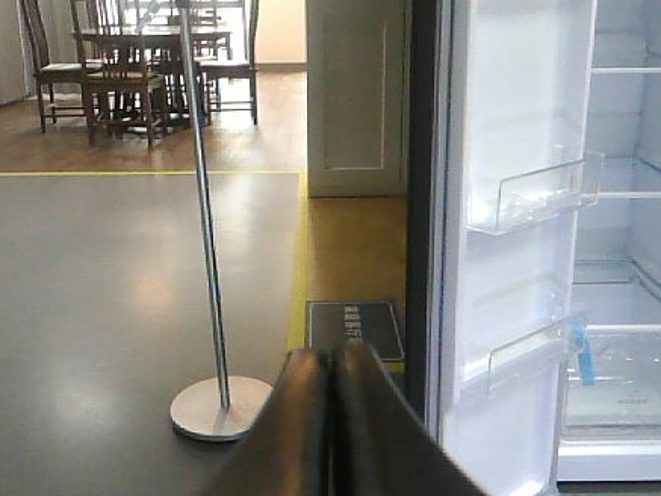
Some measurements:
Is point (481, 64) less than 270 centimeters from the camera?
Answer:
Yes
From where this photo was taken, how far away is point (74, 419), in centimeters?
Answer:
190 centimeters
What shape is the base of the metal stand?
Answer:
The base of the metal stand is a flat, round disc.
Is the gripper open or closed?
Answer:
The gripper looks closed, with its two fingers together.
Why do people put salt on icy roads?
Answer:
Salt lowers the freezing point of water, which helps the ice melt.
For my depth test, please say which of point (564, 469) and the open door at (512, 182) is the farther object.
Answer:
Point (564, 469)
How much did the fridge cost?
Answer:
Can't tell from the photo.
